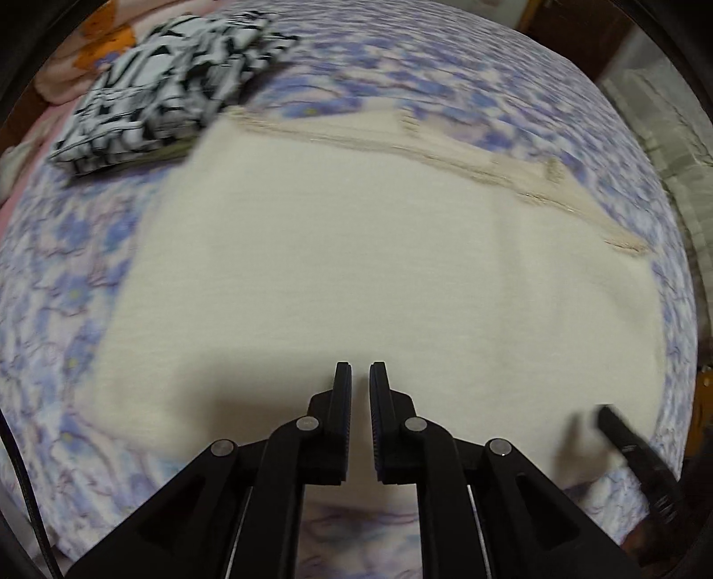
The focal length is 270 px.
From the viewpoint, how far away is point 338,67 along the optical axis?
0.274 metres

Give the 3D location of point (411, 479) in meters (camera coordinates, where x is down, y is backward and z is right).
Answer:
(0.051, -0.066, 0.016)

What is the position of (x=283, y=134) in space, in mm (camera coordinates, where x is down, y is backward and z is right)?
(-154, -212, -65)

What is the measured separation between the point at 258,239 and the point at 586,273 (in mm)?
301

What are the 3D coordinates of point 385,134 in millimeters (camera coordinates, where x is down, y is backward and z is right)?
(-156, -220, 28)

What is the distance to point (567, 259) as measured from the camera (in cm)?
20.6

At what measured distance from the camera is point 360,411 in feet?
0.471

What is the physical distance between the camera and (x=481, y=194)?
0.701 feet

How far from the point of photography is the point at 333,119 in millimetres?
222

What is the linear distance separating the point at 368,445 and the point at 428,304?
95 mm

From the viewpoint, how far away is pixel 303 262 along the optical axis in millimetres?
175

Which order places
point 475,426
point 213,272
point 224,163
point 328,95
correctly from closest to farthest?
1. point 475,426
2. point 213,272
3. point 224,163
4. point 328,95

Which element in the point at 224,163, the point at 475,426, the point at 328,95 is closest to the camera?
the point at 475,426

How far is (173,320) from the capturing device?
156mm

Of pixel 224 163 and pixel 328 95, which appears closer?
pixel 224 163

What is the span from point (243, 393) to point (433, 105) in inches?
13.03

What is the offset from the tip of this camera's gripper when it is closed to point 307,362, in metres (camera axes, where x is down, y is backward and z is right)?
(0.000, -0.025, -0.027)

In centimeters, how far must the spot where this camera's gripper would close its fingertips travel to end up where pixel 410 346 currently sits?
4.7

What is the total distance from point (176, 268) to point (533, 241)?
0.293m

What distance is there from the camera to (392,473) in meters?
0.066

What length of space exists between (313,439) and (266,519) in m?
0.030

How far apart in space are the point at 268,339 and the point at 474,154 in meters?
0.253

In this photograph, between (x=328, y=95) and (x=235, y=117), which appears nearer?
(x=235, y=117)

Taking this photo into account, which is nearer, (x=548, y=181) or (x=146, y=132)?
(x=146, y=132)

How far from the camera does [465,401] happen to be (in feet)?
0.496

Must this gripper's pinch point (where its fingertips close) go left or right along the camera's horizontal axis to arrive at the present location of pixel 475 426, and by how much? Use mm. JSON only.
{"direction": "right", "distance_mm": 73}

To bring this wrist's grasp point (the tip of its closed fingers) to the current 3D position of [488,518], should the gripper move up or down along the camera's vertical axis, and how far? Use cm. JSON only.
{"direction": "down", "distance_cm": 2.0}
